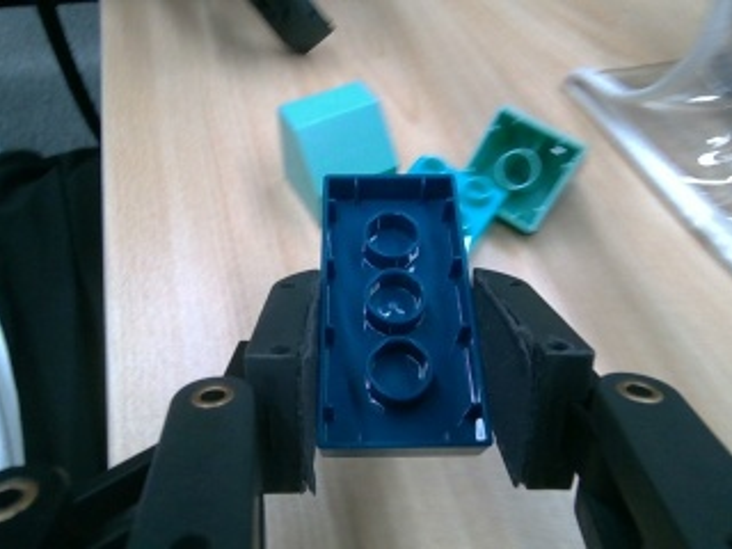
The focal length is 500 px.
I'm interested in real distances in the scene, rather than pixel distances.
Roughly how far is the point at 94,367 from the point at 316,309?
162 mm

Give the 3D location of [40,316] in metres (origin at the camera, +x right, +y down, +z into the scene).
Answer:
(-0.141, 0.018, 0.210)

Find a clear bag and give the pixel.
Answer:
[717, 147]

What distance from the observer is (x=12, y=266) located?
0.726ft

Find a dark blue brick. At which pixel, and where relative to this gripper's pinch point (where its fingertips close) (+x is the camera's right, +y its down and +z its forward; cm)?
(399, 309), offset (0.0, 0.0, -2.0)

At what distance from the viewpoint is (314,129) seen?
0.521 ft

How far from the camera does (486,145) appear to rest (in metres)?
0.172

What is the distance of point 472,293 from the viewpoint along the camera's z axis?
94mm

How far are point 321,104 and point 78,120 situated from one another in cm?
121.8

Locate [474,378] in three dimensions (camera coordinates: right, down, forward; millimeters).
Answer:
(18, 18, 85)

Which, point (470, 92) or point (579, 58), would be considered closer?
point (470, 92)

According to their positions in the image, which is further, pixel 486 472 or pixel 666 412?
pixel 486 472

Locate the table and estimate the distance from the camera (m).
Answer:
(204, 207), 0.177 m

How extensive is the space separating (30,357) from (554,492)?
199 millimetres

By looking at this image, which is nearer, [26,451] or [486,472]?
[486,472]

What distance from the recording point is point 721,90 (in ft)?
0.727

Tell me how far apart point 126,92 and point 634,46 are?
0.245m

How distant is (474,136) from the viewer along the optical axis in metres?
0.206

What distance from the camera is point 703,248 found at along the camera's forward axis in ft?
0.582

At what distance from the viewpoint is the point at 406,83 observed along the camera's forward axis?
8.87 inches
